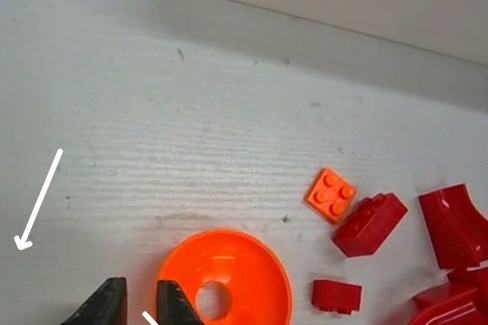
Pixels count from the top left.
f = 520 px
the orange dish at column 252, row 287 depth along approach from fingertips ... 1.9 cm
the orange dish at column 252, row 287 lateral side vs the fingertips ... Right
